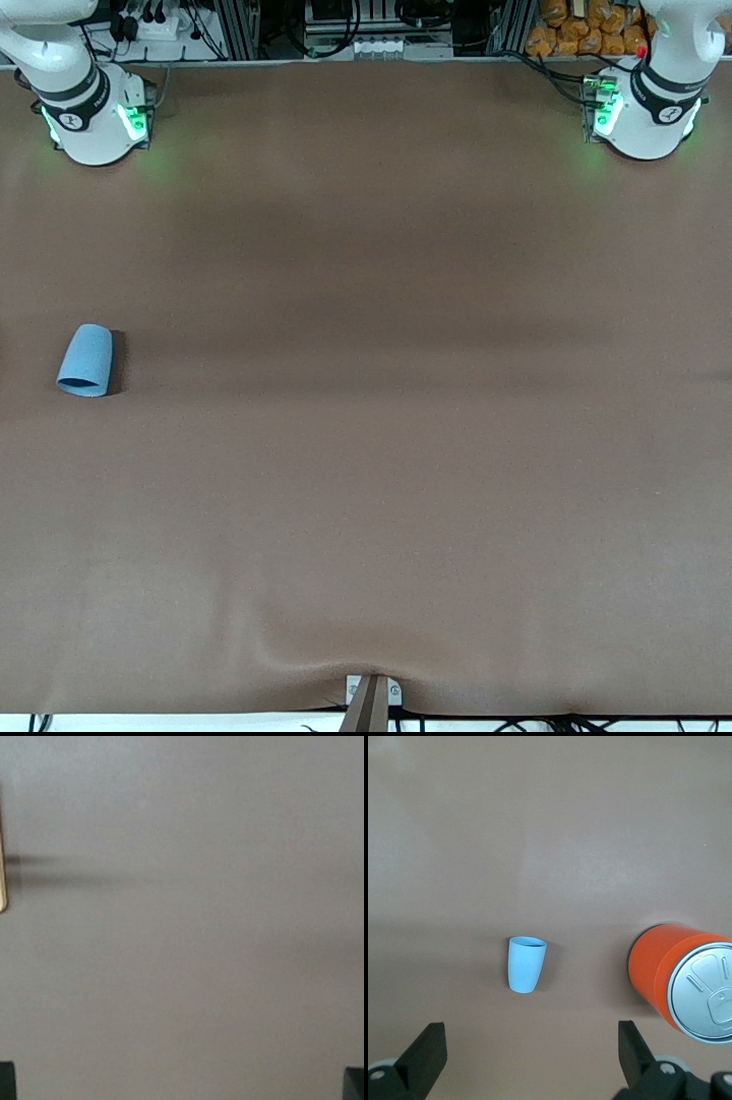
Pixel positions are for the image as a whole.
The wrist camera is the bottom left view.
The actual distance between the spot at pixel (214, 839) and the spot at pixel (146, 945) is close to 0.146 m.
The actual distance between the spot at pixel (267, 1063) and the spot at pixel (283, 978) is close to 0.107 m.
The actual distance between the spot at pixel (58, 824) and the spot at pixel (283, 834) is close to 0.253 m.
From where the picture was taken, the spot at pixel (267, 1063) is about 0.673 m away.
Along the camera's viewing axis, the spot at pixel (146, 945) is 0.652 m out.
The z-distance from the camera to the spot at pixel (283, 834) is 0.613 m.
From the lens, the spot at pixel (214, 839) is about 0.620 m away.
